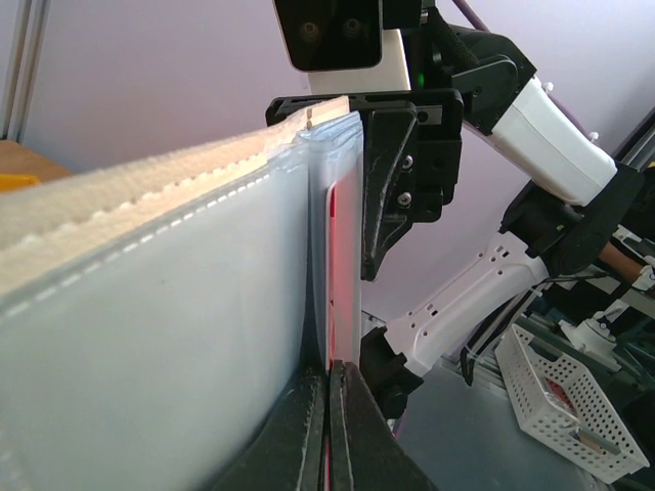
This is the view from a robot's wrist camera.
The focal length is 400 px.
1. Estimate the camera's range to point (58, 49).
About 70.8 centimetres
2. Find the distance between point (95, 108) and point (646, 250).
About 95.2 centimetres
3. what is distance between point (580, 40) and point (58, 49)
About 87.6 centimetres
